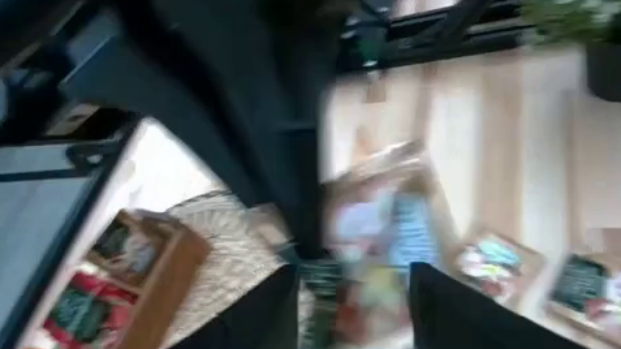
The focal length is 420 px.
How far should the end effector advance along its axis to be level with the potted plant @ [608, 13]? Use millimeters.
208 mm
To have my jaws aim straight at the potted plant @ [608, 13], which way in my camera view: up or down?
up
Need the left-right offset of the potted plant @ [608, 13] wrt the fingertips. Use millimeters.
right by 182 mm
